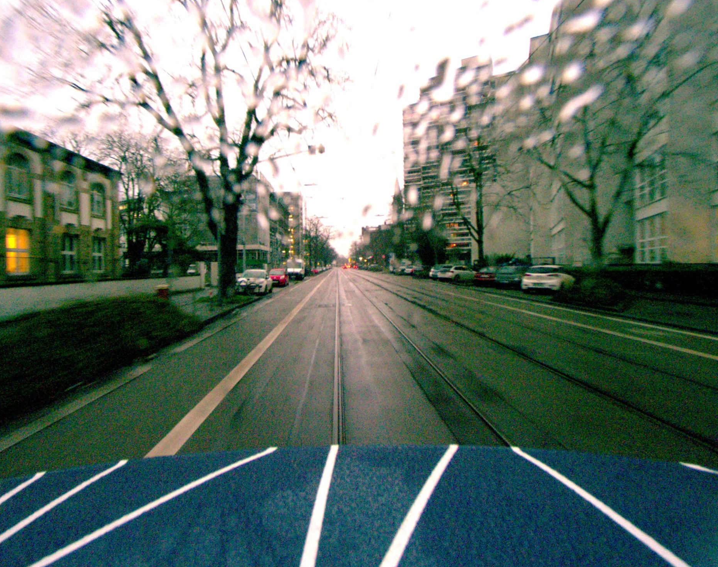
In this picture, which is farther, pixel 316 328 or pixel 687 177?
pixel 687 177

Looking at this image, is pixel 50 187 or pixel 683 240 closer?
pixel 50 187

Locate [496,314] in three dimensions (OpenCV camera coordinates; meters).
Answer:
(4.44, 0.99, 11.98)

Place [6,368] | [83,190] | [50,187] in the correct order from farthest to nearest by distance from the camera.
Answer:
[83,190] → [50,187] → [6,368]

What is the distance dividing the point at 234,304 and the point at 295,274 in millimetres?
22982

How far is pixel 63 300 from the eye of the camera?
1075 centimetres

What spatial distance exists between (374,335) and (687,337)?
710 cm

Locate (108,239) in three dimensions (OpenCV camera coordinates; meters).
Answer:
(-16.40, -2.83, 21.82)

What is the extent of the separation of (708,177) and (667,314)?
1290 cm

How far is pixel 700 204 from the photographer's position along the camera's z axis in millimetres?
19572

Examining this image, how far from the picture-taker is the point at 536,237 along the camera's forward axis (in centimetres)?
3909

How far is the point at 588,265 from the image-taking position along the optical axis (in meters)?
28.0

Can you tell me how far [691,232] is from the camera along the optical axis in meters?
19.8

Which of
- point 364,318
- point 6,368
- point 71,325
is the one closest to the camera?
point 6,368

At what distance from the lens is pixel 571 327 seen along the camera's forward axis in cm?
963

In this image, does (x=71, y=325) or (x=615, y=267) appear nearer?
(x=71, y=325)

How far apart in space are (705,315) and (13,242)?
27387mm

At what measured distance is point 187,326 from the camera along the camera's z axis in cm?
885

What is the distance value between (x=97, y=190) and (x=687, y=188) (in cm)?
3404

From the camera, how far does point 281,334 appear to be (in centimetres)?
878

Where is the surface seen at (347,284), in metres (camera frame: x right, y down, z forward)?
(-1.03, 0.06, 28.22)

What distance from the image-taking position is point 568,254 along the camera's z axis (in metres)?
28.5

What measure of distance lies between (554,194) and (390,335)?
35918 mm
